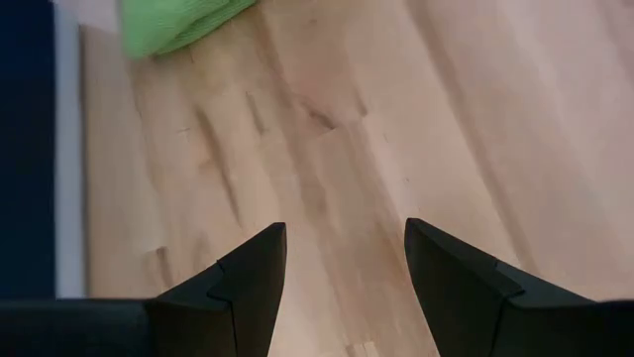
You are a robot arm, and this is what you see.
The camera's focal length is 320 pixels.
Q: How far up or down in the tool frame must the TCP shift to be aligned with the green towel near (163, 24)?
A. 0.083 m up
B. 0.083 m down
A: A
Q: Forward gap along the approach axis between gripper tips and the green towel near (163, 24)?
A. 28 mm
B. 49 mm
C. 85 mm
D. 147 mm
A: D
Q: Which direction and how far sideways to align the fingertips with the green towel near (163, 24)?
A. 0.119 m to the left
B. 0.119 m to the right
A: A
